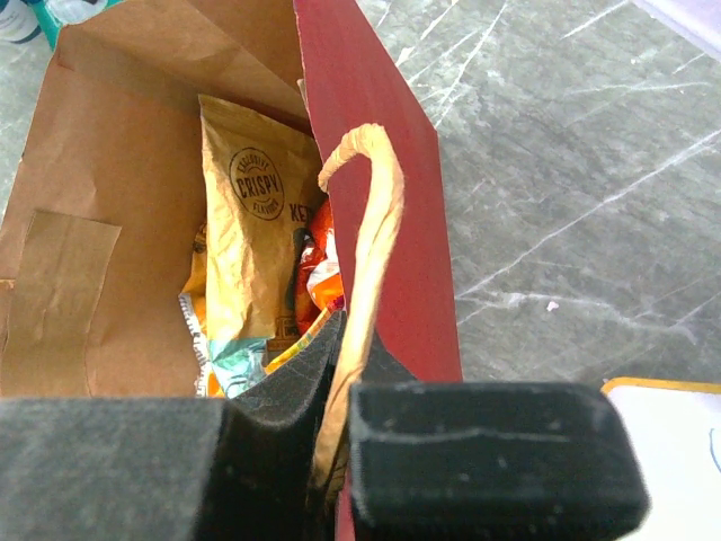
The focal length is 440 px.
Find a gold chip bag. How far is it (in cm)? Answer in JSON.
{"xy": [261, 166], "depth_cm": 26.6}
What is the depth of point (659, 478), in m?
0.33
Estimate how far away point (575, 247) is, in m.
0.39
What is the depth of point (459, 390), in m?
0.04
